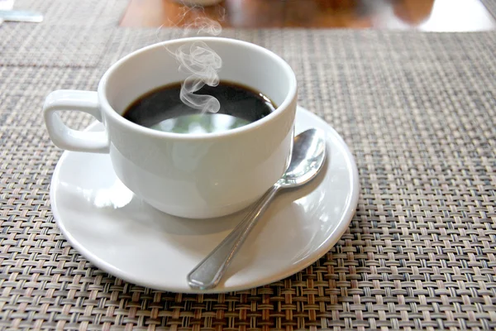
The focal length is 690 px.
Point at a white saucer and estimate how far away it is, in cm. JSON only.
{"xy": [189, 239], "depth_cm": 30.9}
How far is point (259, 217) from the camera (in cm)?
32.0
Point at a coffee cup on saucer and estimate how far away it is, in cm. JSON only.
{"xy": [187, 154], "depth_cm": 28.6}
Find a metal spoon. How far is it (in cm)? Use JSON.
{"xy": [291, 179], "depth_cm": 34.0}
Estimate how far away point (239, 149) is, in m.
0.289
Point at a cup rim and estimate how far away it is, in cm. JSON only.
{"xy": [197, 136], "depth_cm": 28.2}
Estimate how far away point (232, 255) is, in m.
0.296
